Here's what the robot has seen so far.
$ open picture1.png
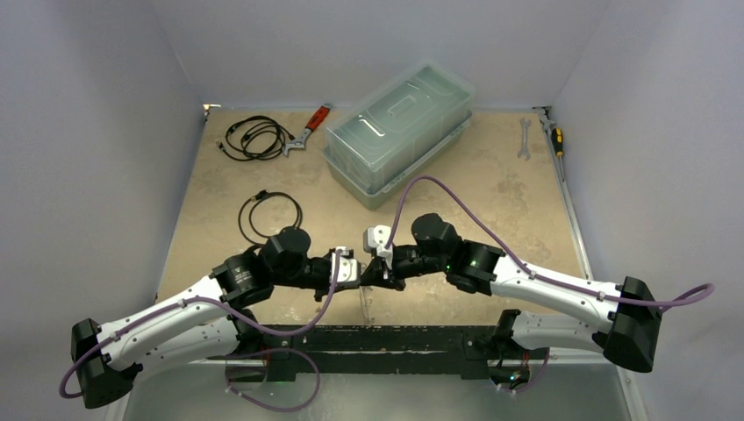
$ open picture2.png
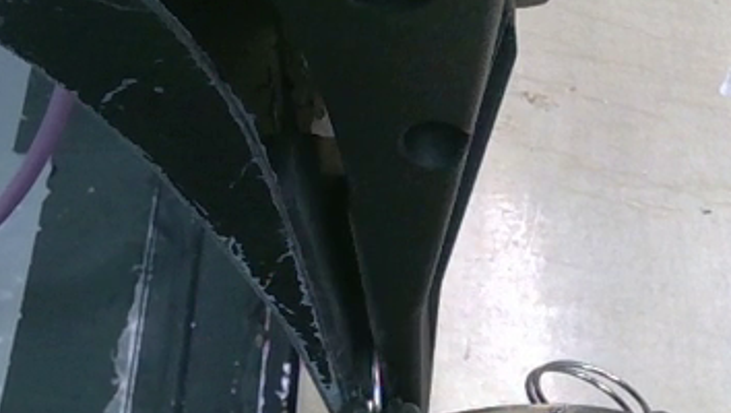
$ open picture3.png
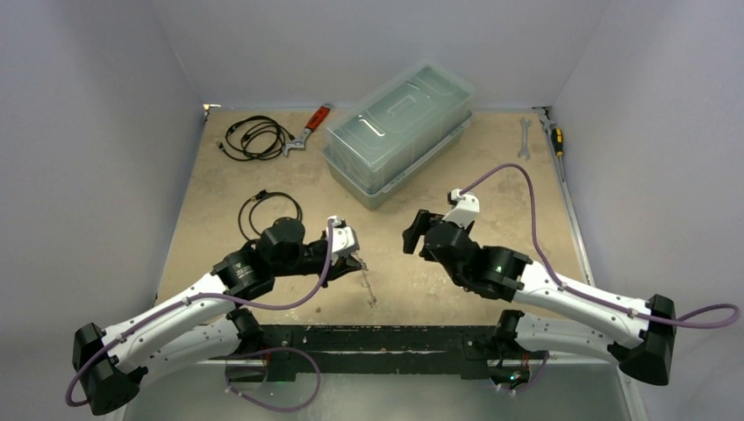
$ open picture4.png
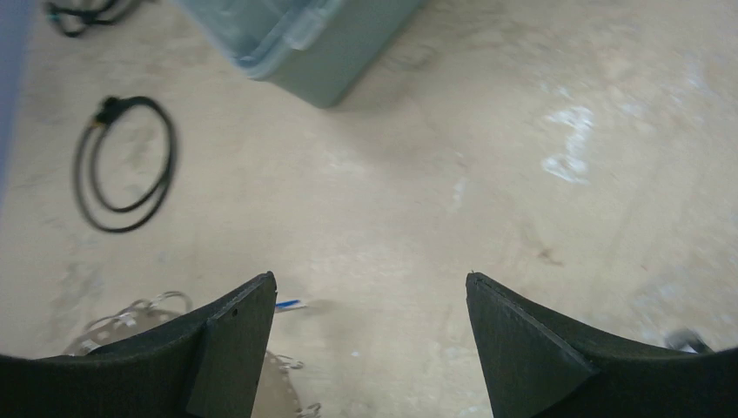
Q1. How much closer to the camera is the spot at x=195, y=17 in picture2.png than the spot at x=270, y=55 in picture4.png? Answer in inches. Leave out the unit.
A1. 7

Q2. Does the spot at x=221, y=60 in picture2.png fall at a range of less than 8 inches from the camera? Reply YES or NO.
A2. YES.

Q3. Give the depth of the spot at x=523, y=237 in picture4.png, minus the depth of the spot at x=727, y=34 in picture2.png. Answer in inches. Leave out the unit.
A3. -4

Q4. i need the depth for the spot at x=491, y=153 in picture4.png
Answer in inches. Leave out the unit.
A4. 12

